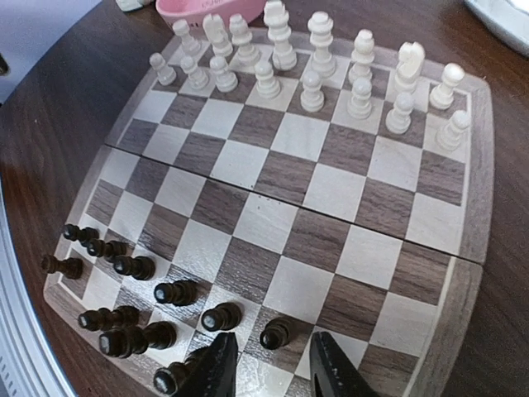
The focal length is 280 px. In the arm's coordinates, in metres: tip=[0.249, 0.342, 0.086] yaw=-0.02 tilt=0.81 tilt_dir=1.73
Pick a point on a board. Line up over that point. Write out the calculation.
Board: pixel (340, 225)
Going straight down, the gripper lands at: (283, 338)
Error right in the picture ~ 0.030 m
Error up in the picture ~ 0.057 m
Picture right, in the arm's axes = (cos(yaw), sin(yaw)) = (cos(-0.02), sin(-0.02)) = (1.000, -0.020)
Picture up, in the arm's axes = (-sin(yaw), cos(yaw)) = (0.020, 1.000)
Move = error right * picture right + error up * picture up = 0.030 * (1.000, -0.020) + 0.057 * (0.020, 1.000) = (0.031, 0.056) m
Goal = tip + move = (0.249, 0.342) + (0.031, 0.056) = (0.280, 0.398) m
Length of the move = sqrt(0.031**2 + 0.056**2) = 0.064 m
Lined up before moving (within 0.02 m)? 0.064 >= 0.02, so no
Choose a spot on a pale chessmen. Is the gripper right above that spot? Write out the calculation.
Pale chessmen: pixel (441, 95)
Going straight down, the gripper lands at: (283, 338)
Error right in the picture ~ 0.110 m
Error up in the picture ~ 0.132 m
Picture right, in the arm's axes = (cos(yaw), sin(yaw)) = (cos(-0.02), sin(-0.02)) = (1.000, -0.020)
Picture up, in the arm's axes = (-sin(yaw), cos(yaw)) = (0.020, 1.000)
Move = error right * picture right + error up * picture up = 0.110 * (1.000, -0.020) + 0.132 * (0.020, 1.000) = (0.113, 0.130) m
Goal = tip + move = (0.249, 0.342) + (0.113, 0.130) = (0.362, 0.472) m
Length of the move = sqrt(0.113**2 + 0.130**2) = 0.172 m
Lined up (within 0.02 m)? 0.172 >= 0.02, so no
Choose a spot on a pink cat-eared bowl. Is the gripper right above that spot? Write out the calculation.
Pink cat-eared bowl: pixel (169, 14)
Going straight down, the gripper lands at: (283, 338)
Error right in the picture ~ -0.103 m
Error up in the picture ~ 0.273 m
Picture right, in the arm's axes = (cos(yaw), sin(yaw)) = (cos(-0.02), sin(-0.02)) = (1.000, -0.020)
Picture up, in the arm's axes = (-sin(yaw), cos(yaw)) = (0.020, 1.000)
Move = error right * picture right + error up * picture up = -0.103 * (1.000, -0.020) + 0.273 * (0.020, 1.000) = (-0.098, 0.275) m
Goal = tip + move = (0.249, 0.342) + (-0.098, 0.275) = (0.151, 0.617) m
Length of the move = sqrt((-0.098)**2 + 0.275**2) = 0.292 m
Lined up (within 0.02 m)? 0.292 >= 0.02, so no
